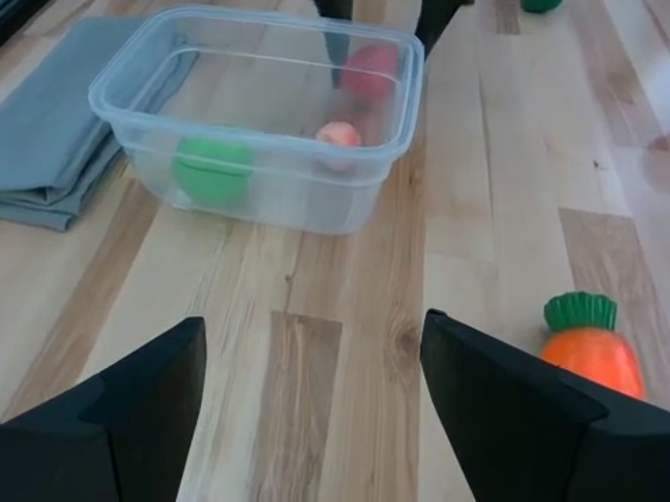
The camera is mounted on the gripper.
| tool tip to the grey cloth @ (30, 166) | 11 inches |
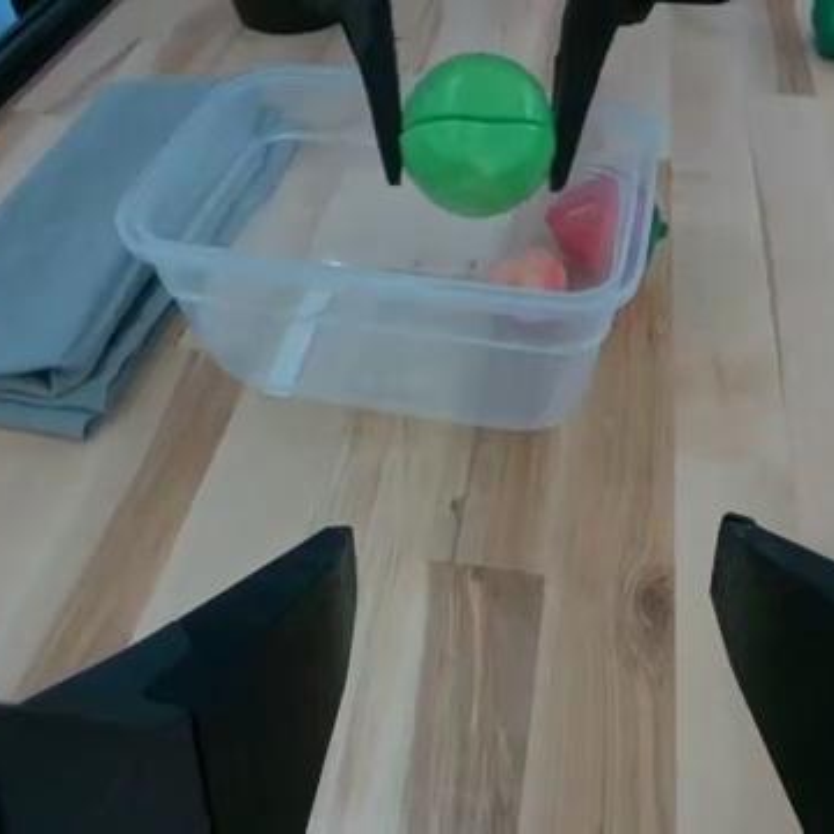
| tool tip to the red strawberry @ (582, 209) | 9 inches |
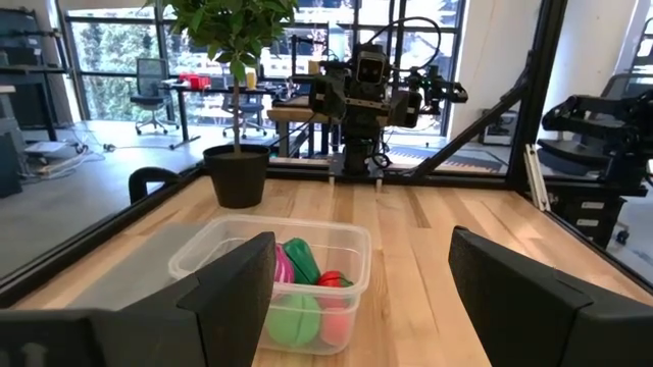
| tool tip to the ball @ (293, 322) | 8 inches |
